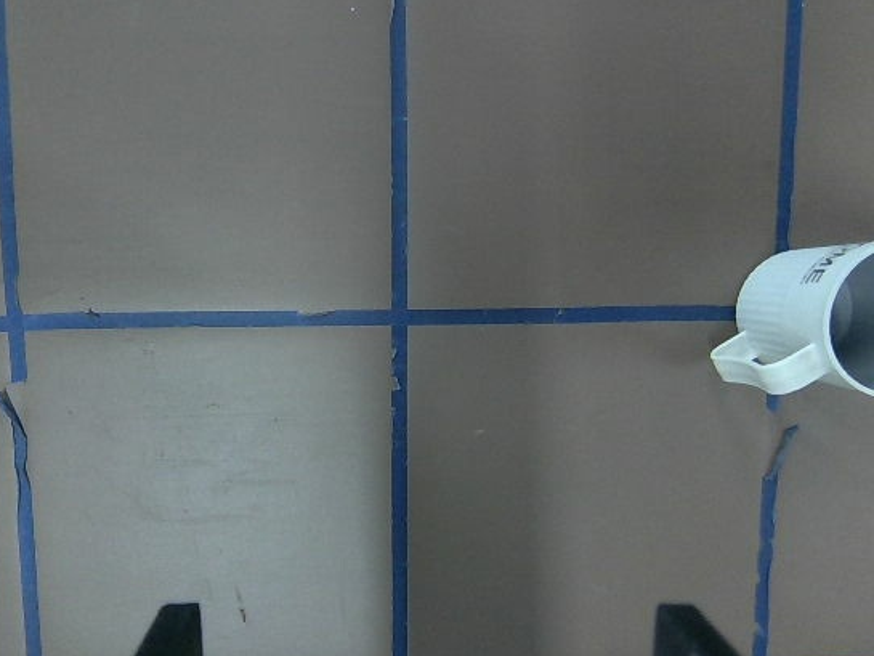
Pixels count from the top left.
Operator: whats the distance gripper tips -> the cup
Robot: Roughly 0.32 m
